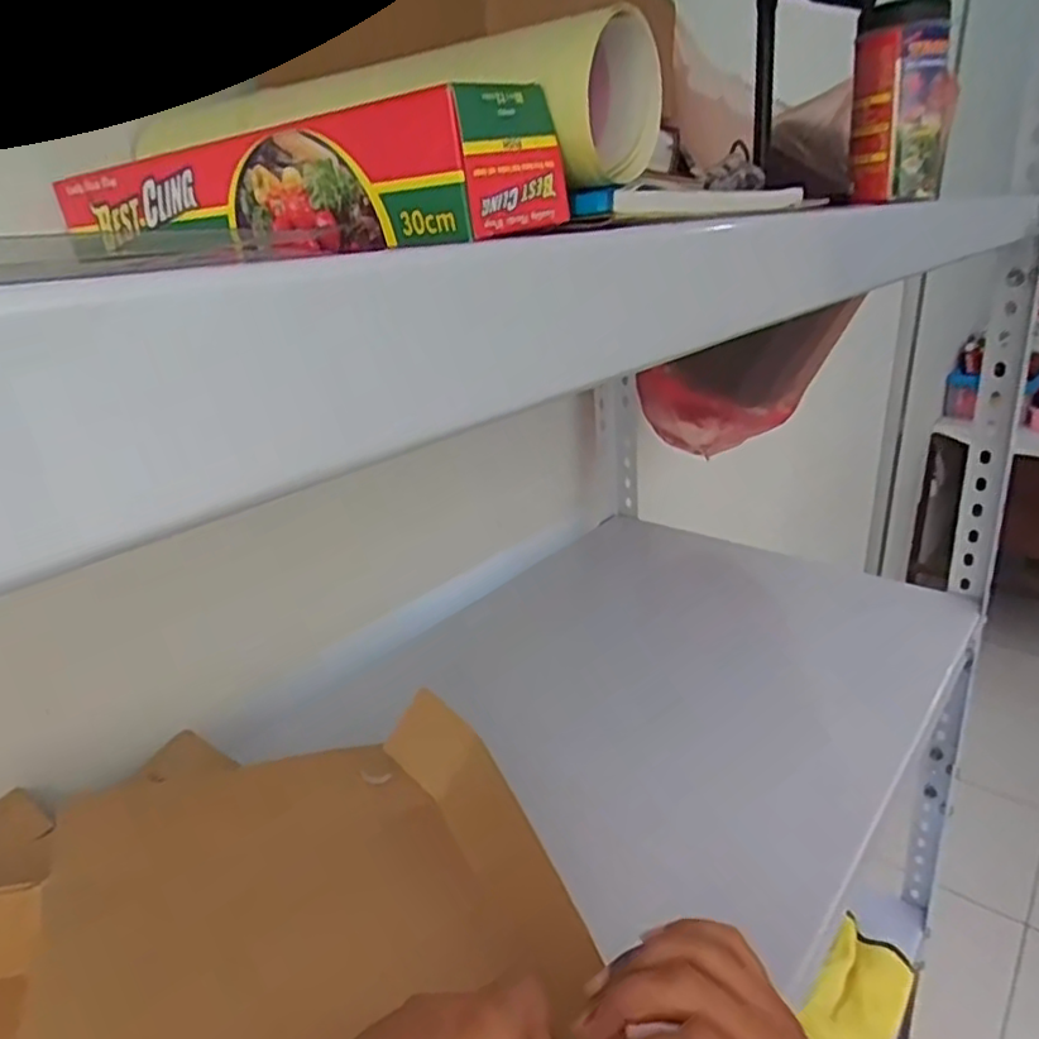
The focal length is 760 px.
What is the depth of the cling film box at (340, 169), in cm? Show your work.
Edge pixels: (62, 219), (559, 143)
True span ≈ 23.4 cm
Apparent span = √((559 − 62)² + (219 − 143)²) = 503 px
Depth = focal length × true span / apparent span = 760 × 23.4 / 503 = 35.4 cm
